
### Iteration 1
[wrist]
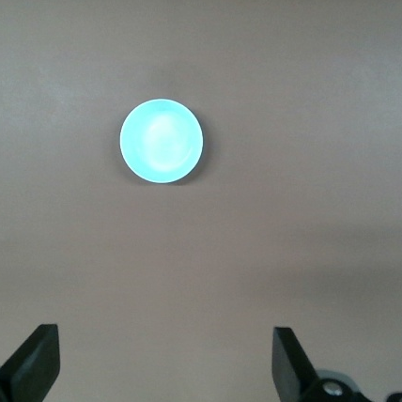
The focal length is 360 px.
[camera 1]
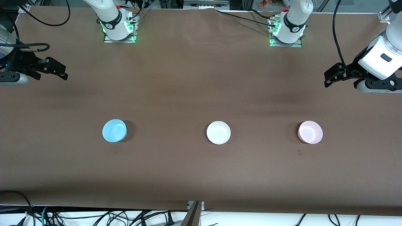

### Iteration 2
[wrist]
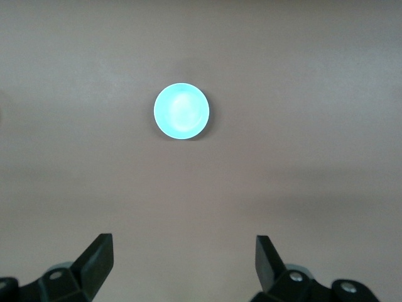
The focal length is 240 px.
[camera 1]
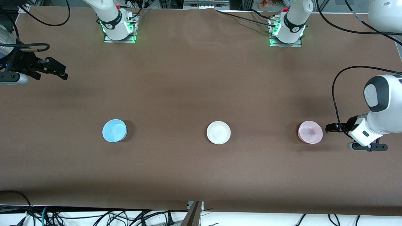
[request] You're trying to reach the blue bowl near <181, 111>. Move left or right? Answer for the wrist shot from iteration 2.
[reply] left
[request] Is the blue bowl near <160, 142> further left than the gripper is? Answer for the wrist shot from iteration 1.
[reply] yes
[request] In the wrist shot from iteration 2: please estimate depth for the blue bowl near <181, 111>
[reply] 559 mm
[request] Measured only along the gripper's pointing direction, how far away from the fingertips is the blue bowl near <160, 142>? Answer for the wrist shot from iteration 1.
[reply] 410 mm
